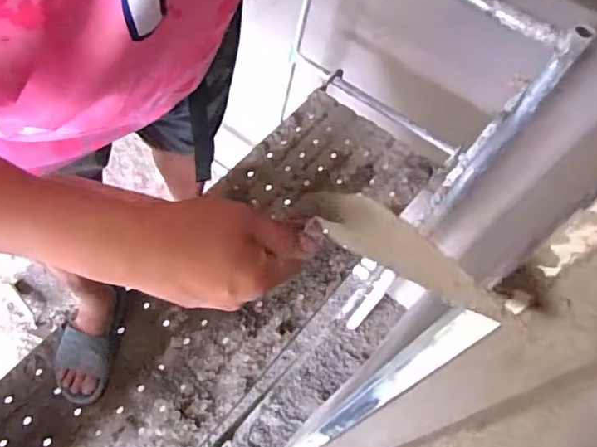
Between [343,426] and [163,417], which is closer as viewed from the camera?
[343,426]

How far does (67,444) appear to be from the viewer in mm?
1011

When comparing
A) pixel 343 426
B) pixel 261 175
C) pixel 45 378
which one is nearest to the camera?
pixel 343 426

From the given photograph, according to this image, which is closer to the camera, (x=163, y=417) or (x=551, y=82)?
(x=163, y=417)

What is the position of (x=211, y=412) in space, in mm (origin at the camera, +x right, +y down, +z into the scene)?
(-183, 383, 1095)

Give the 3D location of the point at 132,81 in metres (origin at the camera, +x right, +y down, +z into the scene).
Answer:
(-0.124, -0.103, 0.398)

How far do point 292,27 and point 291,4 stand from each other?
0.059 m

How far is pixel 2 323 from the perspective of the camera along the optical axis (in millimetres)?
2242

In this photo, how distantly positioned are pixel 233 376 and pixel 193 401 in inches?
3.91

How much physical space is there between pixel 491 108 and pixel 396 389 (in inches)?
44.50

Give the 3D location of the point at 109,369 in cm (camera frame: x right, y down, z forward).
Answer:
(-38.9, 29.8, 107.1)

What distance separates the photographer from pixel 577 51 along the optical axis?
1186mm

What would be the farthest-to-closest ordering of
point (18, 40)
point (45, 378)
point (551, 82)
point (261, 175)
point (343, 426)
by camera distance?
point (261, 175)
point (551, 82)
point (45, 378)
point (343, 426)
point (18, 40)

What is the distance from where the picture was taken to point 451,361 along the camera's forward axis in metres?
0.541

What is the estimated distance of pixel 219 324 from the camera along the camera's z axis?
119.1cm

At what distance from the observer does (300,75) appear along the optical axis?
1.705 metres

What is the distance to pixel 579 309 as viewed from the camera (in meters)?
0.412

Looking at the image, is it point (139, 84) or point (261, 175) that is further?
point (261, 175)

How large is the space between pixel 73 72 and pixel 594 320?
0.383m

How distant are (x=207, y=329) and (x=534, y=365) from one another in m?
0.814

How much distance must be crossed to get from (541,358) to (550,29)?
91.9 cm

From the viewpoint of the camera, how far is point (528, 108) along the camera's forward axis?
4.296 ft

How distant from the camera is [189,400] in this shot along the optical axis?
43.51 inches
